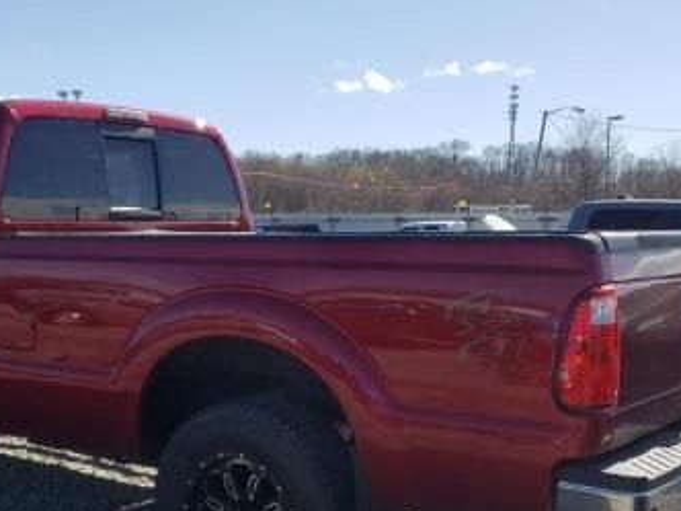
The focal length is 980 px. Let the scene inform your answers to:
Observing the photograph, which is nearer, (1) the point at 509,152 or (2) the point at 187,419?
(2) the point at 187,419

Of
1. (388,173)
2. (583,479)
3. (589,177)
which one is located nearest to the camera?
(583,479)

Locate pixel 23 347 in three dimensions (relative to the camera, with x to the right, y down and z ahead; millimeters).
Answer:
(-1372, 397, 4122)

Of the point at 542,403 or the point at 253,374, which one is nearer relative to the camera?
the point at 542,403

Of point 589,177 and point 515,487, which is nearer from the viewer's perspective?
point 515,487

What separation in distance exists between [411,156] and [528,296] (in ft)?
237

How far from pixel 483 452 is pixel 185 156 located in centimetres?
306

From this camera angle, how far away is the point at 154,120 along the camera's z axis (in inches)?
212

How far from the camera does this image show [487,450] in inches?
120

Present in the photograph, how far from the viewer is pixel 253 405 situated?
11.9ft

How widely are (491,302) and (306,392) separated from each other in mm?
1097

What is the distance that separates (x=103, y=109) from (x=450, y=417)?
278 cm

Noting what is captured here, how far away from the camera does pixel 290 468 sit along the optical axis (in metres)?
3.41

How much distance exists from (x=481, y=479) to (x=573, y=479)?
0.94ft

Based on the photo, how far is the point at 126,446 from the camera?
13.2 ft

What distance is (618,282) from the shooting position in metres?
3.03

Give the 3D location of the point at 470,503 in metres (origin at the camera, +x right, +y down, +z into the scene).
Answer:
(0.42, 0.80, 3.15)

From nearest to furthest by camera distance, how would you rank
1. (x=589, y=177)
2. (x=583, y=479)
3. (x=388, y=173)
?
(x=583, y=479), (x=589, y=177), (x=388, y=173)

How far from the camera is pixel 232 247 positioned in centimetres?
357

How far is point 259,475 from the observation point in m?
3.52

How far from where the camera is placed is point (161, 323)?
3.71 metres

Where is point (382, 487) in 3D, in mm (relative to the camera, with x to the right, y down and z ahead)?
(141, 778, 3276)

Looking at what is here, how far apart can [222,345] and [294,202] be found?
5796 cm
